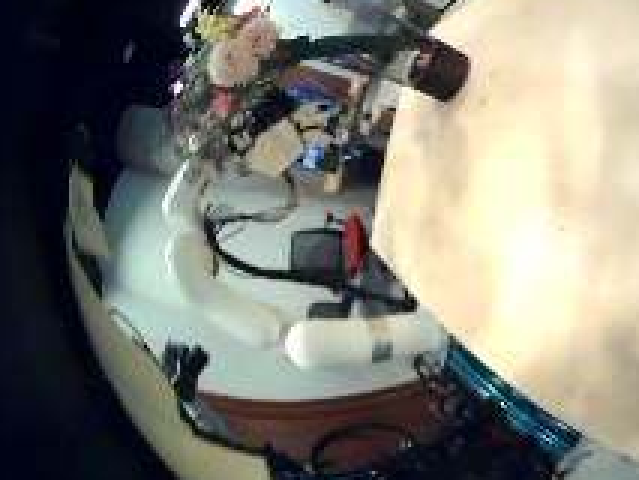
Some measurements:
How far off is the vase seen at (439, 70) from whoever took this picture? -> 29.9 cm.
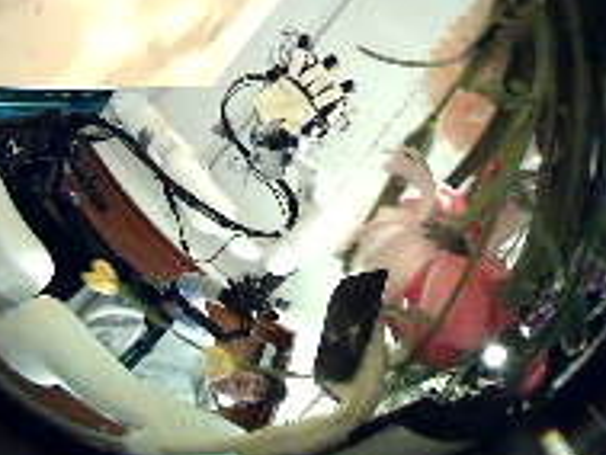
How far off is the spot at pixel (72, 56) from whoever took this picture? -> 23.5 cm.
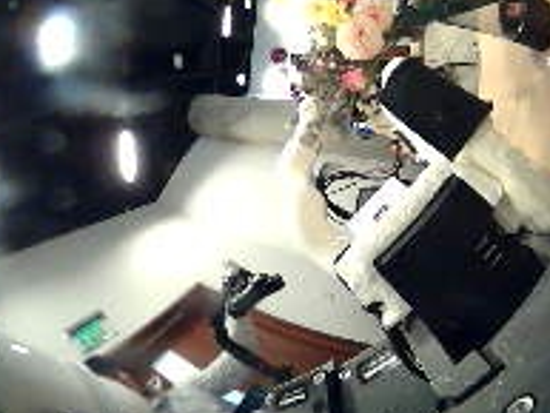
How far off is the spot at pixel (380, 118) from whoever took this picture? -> 36.0 cm.
